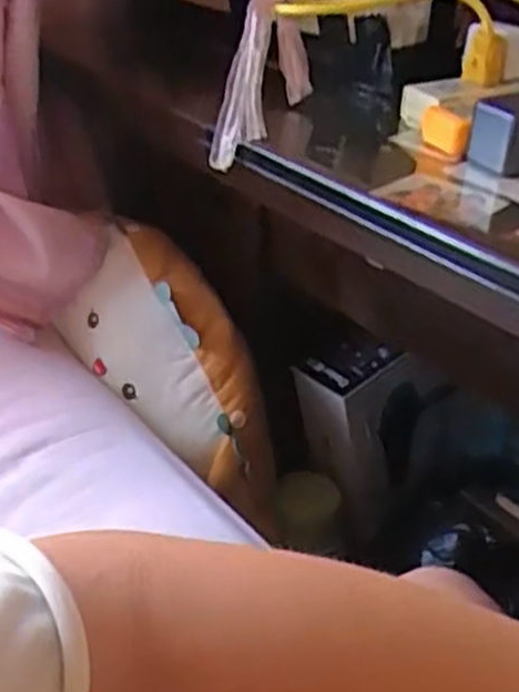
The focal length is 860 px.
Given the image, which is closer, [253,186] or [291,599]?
[291,599]

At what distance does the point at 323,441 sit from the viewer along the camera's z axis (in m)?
1.079

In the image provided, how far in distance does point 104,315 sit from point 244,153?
30.6cm

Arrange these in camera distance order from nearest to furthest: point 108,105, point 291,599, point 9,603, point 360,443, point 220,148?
point 9,603
point 291,599
point 220,148
point 360,443
point 108,105

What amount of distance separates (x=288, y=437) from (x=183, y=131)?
1.457 ft

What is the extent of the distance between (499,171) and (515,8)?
0.212 meters

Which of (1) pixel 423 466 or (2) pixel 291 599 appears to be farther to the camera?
(1) pixel 423 466

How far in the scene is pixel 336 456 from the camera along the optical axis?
109.3 cm

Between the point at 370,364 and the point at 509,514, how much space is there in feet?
0.806

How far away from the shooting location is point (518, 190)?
0.717 meters

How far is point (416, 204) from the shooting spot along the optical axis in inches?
27.11

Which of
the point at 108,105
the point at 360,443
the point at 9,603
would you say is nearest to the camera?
the point at 9,603

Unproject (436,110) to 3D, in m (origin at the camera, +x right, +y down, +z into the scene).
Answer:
(0.154, -0.203, 0.789)

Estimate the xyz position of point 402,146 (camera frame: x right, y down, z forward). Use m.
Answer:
(0.126, -0.175, 0.801)

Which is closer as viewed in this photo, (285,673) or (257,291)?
(285,673)

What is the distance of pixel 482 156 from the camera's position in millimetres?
738

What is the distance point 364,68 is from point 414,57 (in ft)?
0.171

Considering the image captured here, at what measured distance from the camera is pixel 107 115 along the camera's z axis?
1240 millimetres

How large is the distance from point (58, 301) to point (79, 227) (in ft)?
0.300

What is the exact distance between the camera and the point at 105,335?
1017mm

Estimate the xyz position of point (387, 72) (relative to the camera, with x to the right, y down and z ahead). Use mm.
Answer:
(126, -267, 897)

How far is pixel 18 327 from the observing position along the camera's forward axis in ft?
3.312

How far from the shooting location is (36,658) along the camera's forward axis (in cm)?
22.1
